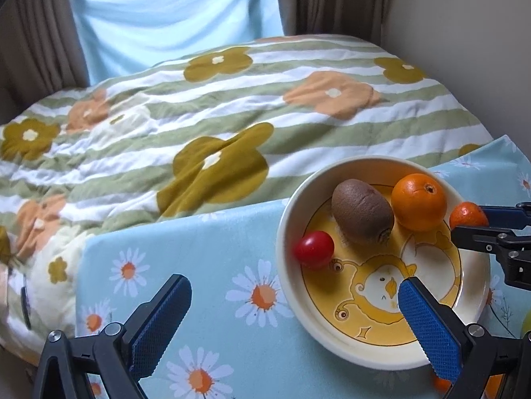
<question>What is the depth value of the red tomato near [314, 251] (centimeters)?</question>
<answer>About 19 centimeters.</answer>
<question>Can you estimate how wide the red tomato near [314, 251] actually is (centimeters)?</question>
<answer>About 3 centimeters.</answer>
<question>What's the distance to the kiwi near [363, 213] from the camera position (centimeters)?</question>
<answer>About 20 centimeters.</answer>
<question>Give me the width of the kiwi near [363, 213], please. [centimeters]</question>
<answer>About 5 centimeters.</answer>
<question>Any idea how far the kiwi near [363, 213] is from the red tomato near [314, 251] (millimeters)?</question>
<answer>About 51 millimeters.</answer>
